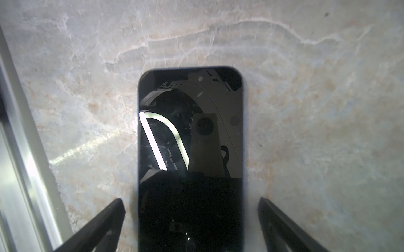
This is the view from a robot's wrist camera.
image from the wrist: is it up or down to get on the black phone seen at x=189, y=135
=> up
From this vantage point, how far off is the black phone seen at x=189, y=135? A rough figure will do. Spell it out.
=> ten centimetres
